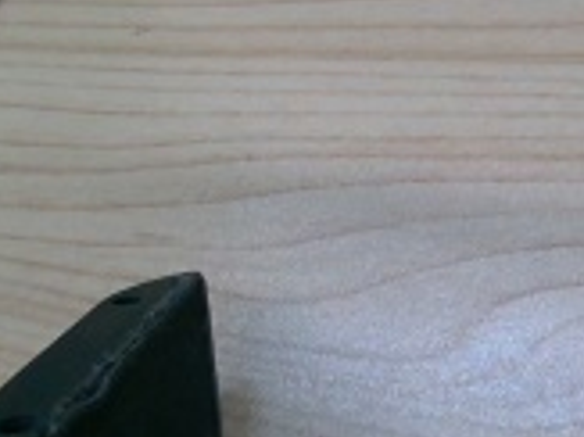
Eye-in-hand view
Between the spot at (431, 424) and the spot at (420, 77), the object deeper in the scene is the spot at (420, 77).
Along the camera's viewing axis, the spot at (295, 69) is 5.4 inches out.
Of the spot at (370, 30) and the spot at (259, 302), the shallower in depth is the spot at (259, 302).
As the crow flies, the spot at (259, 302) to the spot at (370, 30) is 2.1 inches.
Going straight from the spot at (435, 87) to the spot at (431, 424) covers 2.3 inches.
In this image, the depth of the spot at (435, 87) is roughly 5.1 inches.
